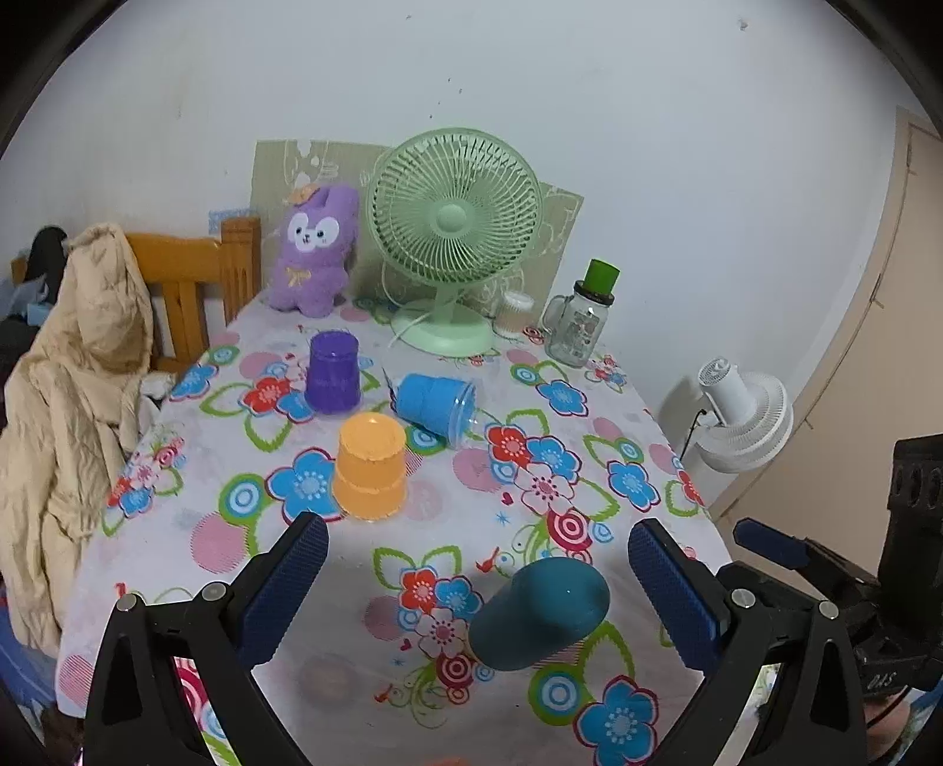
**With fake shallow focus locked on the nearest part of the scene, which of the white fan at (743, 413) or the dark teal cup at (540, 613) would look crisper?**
the dark teal cup

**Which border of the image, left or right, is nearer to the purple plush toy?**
left

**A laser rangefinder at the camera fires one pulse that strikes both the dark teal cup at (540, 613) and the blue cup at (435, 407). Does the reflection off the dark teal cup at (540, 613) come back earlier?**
yes

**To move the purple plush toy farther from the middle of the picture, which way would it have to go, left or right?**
left

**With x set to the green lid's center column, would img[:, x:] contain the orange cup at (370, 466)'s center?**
no

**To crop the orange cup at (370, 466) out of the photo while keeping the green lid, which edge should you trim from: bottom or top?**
bottom

